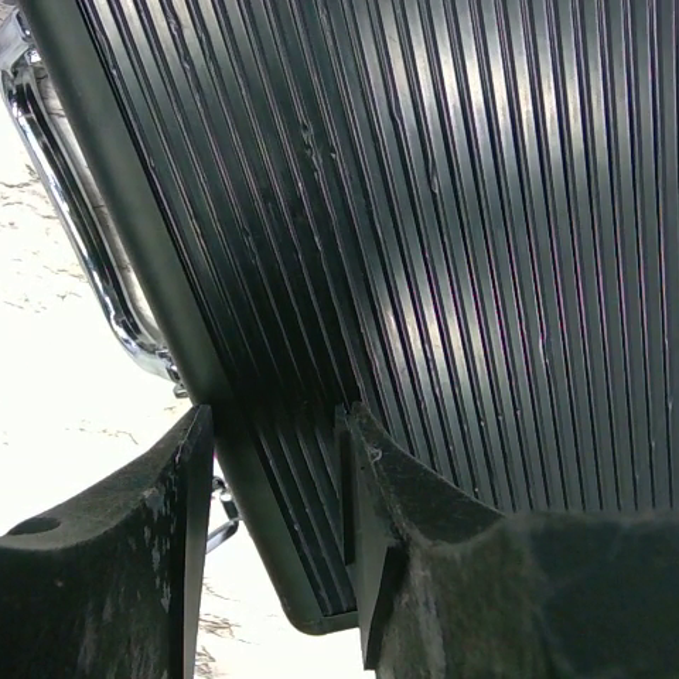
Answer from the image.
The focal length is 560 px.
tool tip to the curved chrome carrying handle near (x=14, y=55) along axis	8.9 cm
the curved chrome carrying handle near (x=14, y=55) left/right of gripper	left
